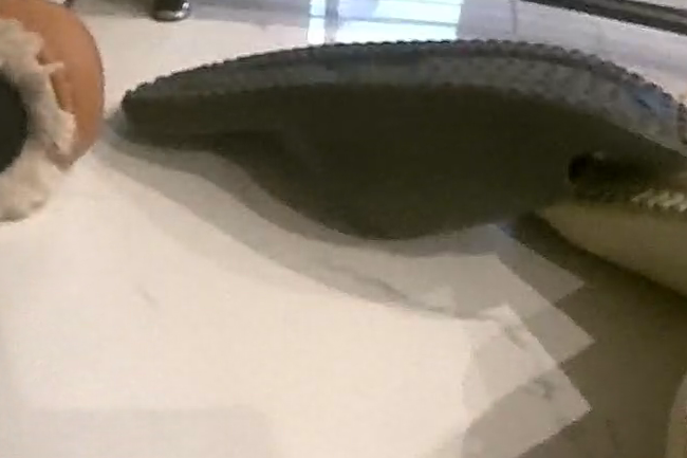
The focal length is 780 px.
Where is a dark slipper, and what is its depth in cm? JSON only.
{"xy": [413, 136], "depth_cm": 32.0}
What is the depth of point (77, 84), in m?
0.350
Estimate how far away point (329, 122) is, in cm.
33.5
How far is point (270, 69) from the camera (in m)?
0.361
